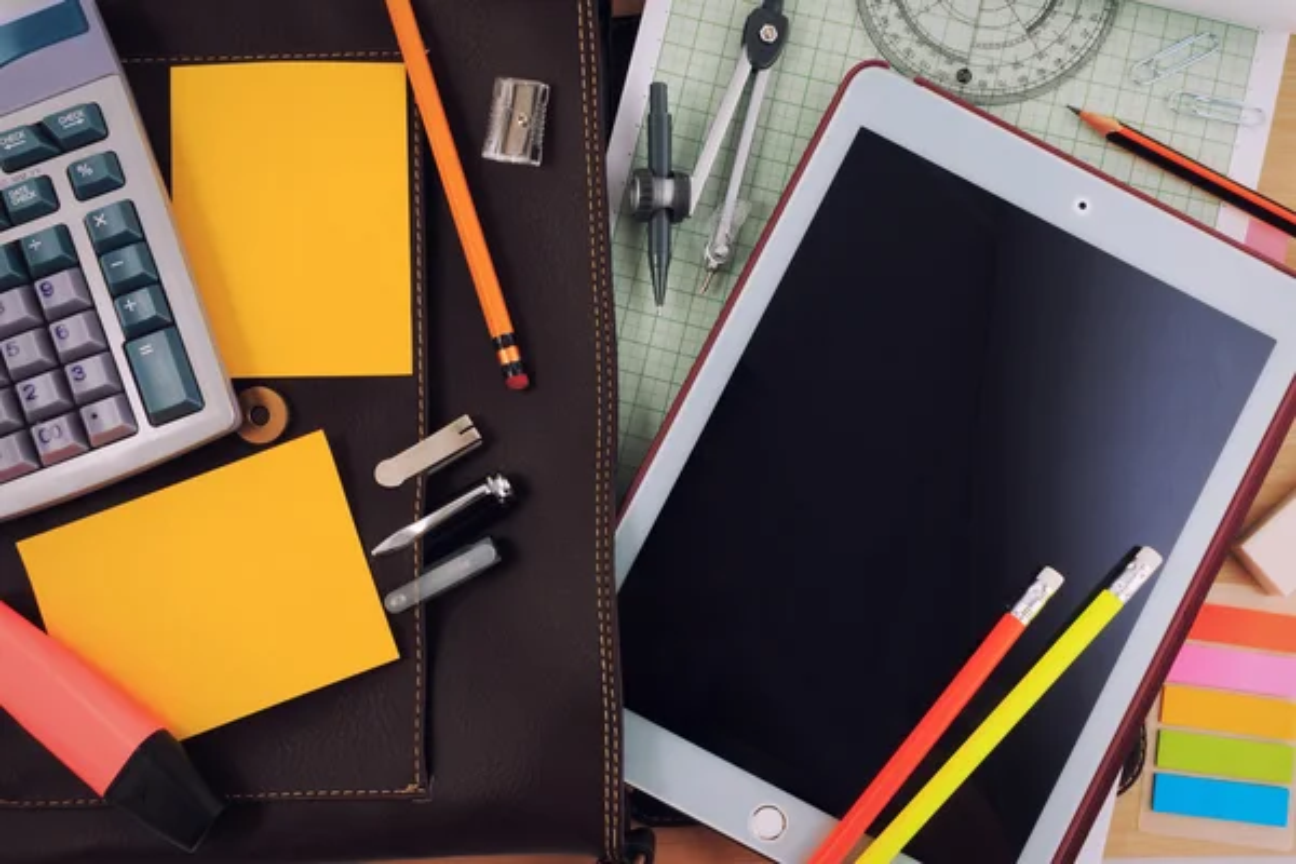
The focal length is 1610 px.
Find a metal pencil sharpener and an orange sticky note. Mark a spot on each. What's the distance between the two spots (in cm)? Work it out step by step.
Metal pencil sharpener: at (517, 122), depth ≈ 50.0 cm
Orange sticky note: at (221, 588), depth ≈ 48.8 cm
Gap across the image ≈ 16.9 cm
Depth gap = 50.0 - 48.8 = 1.2 cm
Total distance = √(gap across the image² + depth gap²) = √(16.9² + 1.2²) = 16.9 cm
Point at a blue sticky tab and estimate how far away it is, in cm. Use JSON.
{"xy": [1219, 800], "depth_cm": 53.5}
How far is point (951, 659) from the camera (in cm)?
49.5
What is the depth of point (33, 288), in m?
0.476
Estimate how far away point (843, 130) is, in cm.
50.5
